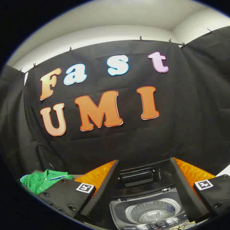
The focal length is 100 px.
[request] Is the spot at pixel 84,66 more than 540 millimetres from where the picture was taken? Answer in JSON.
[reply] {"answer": true}
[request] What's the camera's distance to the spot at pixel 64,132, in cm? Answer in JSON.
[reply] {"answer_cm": 90.1}
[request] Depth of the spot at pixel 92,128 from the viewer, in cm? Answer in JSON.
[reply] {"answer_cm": 88.4}
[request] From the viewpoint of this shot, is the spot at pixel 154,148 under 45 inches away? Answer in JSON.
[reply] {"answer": true}
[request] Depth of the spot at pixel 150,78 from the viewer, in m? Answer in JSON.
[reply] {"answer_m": 0.881}
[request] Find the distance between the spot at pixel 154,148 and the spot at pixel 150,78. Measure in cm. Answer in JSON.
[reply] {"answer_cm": 74.4}
